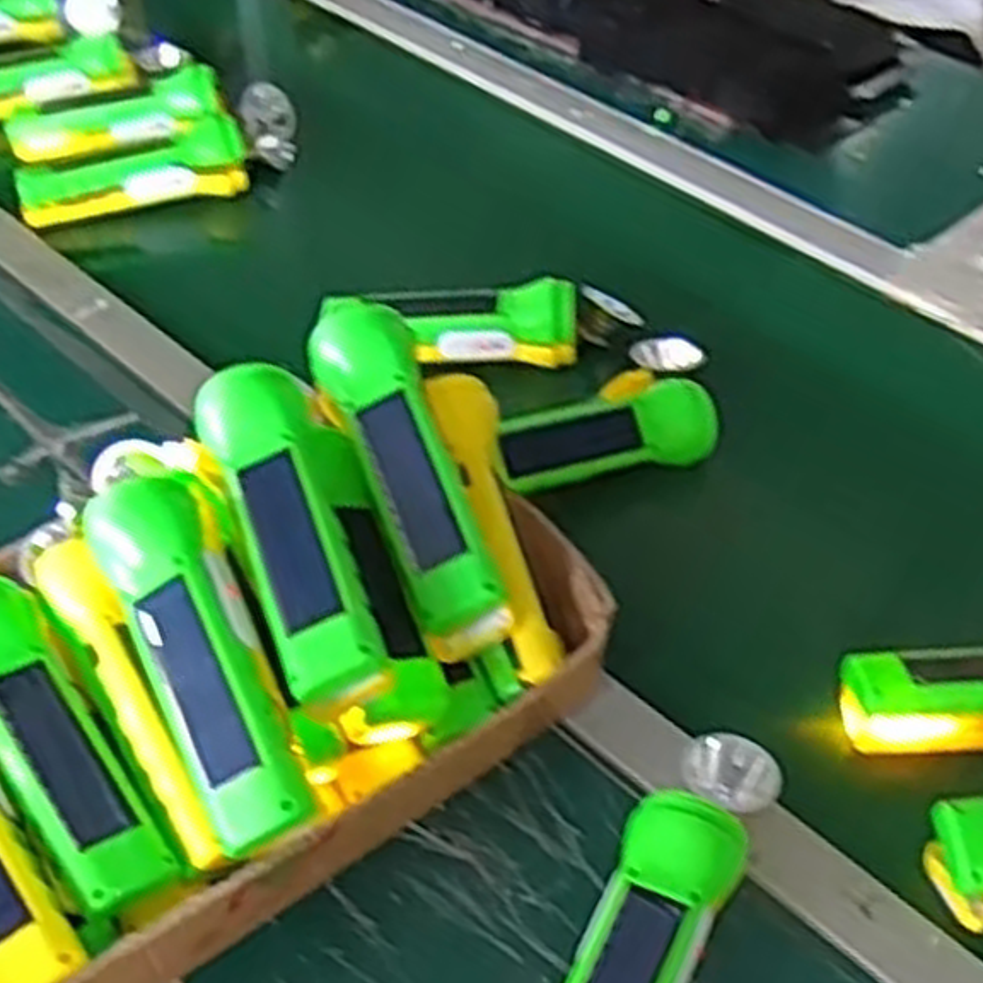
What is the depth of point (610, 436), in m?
0.723
